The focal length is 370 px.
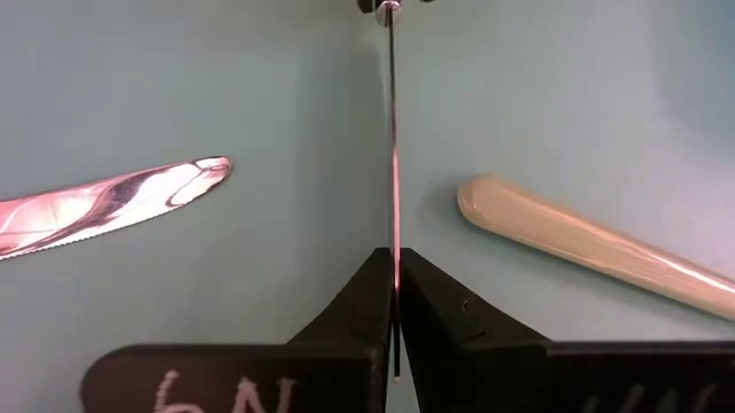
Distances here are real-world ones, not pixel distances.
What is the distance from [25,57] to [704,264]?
23.4cm

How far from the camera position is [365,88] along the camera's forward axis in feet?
0.433

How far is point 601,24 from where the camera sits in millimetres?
160

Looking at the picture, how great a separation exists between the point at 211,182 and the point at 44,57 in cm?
7.2

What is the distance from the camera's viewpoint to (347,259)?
109 mm

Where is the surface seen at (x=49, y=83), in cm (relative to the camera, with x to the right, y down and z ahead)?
(-9.9, -3.9, 11.7)

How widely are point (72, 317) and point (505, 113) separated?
147mm

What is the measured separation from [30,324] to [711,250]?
0.207 metres

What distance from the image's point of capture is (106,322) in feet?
0.313

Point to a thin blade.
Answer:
(393, 137)

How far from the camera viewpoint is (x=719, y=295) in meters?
0.115

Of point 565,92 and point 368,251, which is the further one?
point 565,92

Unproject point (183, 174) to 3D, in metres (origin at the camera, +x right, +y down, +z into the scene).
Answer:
(-0.054, -0.009, 0.110)

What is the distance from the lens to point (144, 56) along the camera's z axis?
0.125 metres

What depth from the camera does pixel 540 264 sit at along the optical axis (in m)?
0.117

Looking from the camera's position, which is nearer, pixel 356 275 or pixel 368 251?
pixel 356 275

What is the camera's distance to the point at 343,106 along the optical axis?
0.420ft

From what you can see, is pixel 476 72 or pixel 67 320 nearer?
pixel 67 320
